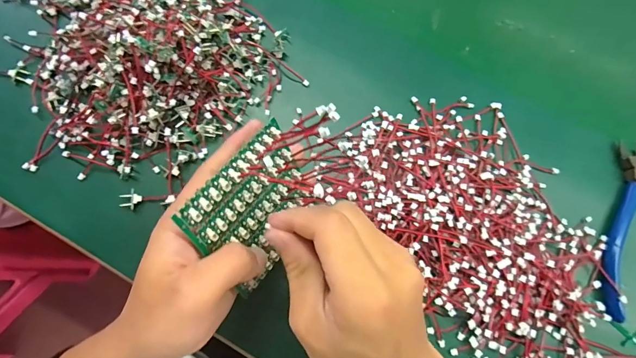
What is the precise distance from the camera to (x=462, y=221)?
0.279m

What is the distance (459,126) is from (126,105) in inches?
10.76

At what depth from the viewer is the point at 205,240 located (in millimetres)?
203

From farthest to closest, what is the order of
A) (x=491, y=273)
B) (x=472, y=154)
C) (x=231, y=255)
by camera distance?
(x=472, y=154)
(x=491, y=273)
(x=231, y=255)

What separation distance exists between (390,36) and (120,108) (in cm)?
171.5

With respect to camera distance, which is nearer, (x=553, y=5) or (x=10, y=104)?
(x=10, y=104)

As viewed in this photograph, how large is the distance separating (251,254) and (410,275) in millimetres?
90

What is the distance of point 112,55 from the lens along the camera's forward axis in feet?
0.931

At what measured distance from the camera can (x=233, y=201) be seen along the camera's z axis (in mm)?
211

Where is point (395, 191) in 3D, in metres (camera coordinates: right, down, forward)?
(0.061, 0.010, 0.287)

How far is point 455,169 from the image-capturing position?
293 millimetres

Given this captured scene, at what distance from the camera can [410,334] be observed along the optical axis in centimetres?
17.5

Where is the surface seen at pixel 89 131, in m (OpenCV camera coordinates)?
(-0.188, -0.039, 0.299)

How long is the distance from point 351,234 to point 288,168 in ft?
0.292

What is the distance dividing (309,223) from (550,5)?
100.3 cm

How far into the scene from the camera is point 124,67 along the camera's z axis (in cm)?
28.6

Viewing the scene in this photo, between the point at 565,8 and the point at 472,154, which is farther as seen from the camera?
the point at 565,8

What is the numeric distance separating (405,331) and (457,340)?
127mm

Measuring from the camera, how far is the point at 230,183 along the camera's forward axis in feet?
0.670

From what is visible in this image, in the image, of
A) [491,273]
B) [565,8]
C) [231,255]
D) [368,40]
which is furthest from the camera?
[368,40]

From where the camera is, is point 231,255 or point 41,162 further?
point 41,162

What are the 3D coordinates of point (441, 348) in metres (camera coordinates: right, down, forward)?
(0.091, 0.125, 0.268)

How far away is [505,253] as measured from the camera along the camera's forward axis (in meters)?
0.268
